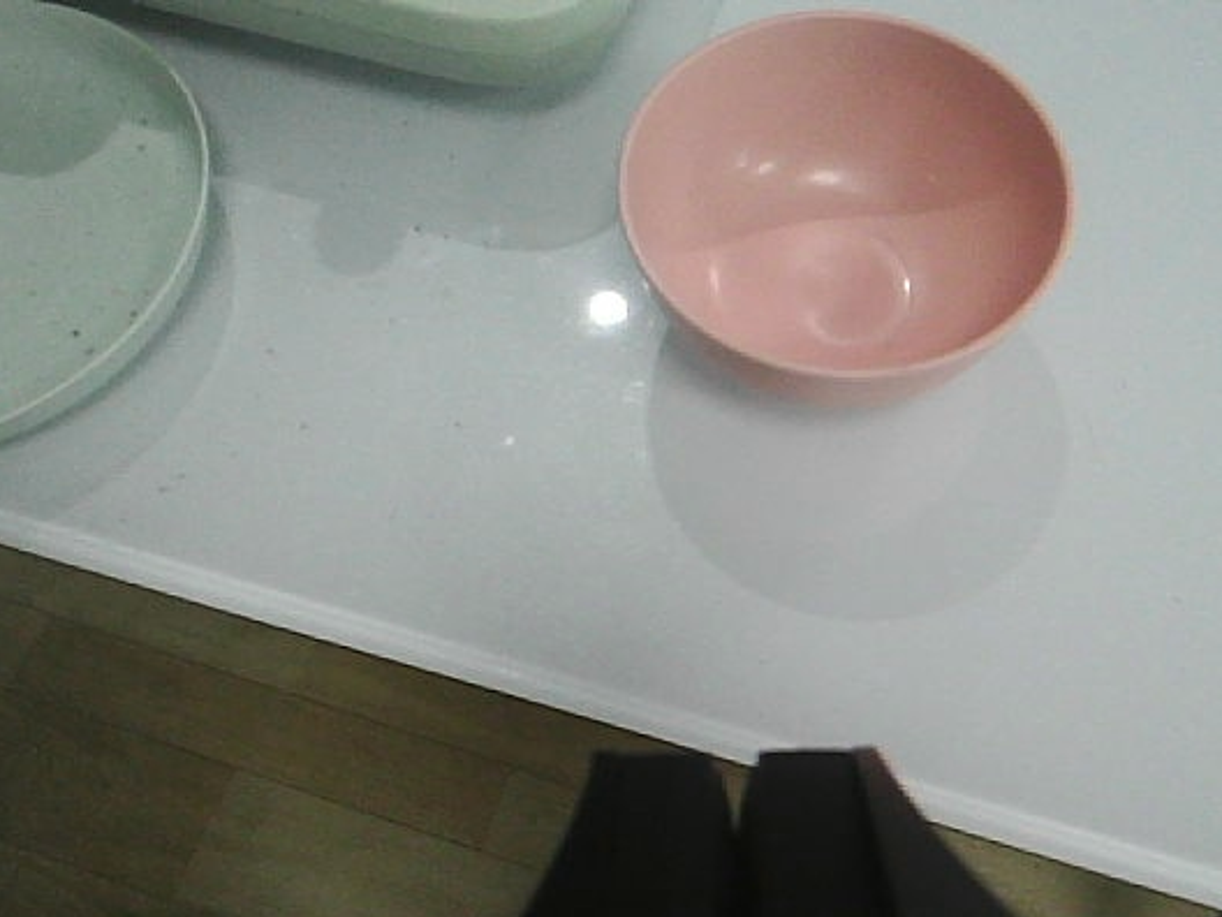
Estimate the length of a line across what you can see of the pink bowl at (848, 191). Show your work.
True size ≈ 12.7 cm
Edge pixels: (690, 56), (996, 336)
Size in the image = √((996 - 690)² + (336 - 56)²) = 415 px
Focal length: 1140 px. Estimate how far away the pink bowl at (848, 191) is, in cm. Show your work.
Distance = focal length × true size / size in the image = 1140 × 12.7 / 415 = 34.9 cm
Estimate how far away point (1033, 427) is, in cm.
37.0
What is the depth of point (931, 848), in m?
0.090
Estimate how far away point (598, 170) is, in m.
0.409
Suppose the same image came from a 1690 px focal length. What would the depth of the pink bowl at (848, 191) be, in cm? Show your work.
Distance = focal length × true size / size in the image = 1690 × 12.7 / 415 = 51.7 cm
